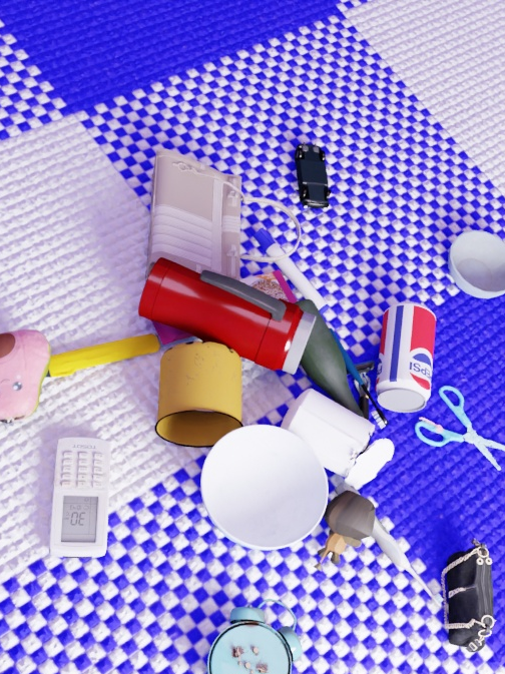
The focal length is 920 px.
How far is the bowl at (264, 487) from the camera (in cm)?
104.8
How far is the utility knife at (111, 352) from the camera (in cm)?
111.5
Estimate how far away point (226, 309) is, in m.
1.050
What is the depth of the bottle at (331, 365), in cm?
116.2
